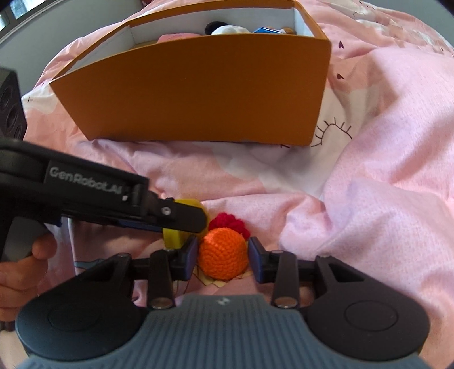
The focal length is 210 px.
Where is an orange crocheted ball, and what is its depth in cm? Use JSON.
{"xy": [223, 250], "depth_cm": 12.4}
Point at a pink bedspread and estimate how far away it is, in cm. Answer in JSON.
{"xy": [366, 196], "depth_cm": 10.7}
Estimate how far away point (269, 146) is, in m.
0.219
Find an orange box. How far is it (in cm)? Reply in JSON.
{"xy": [245, 87], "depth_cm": 15.8}
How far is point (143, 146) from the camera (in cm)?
23.6
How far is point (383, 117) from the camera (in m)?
0.134
